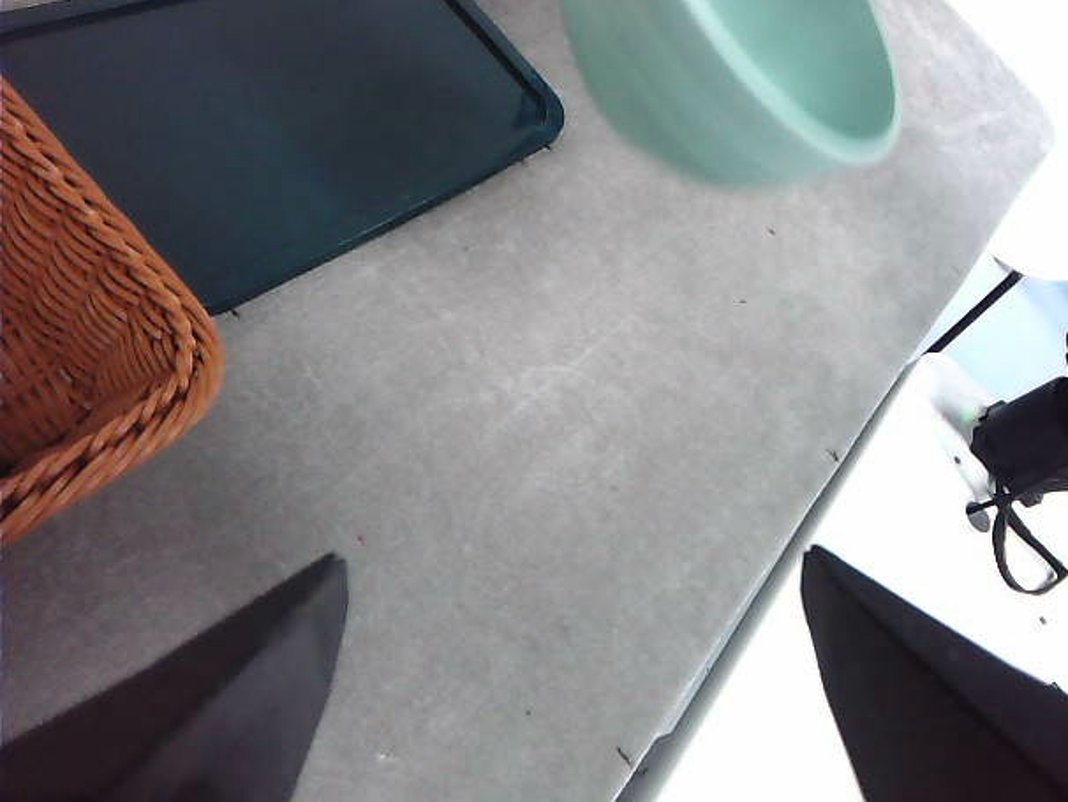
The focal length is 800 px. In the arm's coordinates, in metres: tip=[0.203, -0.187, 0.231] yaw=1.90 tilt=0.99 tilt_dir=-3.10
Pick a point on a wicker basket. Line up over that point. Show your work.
Wicker basket: pixel (111, 351)
Going straight down, the gripper lands at: (351, 764)
Error right in the image ≈ -0.107 m
Error up in the image ≈ 0.119 m
Image right, in the arm's axes = (cos(yaw), sin(yaw)) = (cos(1.90), sin(1.90)) = (-0.323, 0.946)
Image up, in the arm's axes = (-sin(yaw), cos(yaw)) = (-0.946, -0.323)
Move = error right · image right + error up · image up = -0.107 · (-0.323, 0.946) + 0.119 · (-0.946, -0.323) = (-0.078, -0.140) m
Goal = tip + move = (0.203, -0.187) + (-0.078, -0.140) = (0.125, -0.327) m
Distance to move = √((-0.078)² + (-0.140)²) = 0.160 m
Already lined up (within 0.02 m)? 0.160 ≥ 0.02, so no
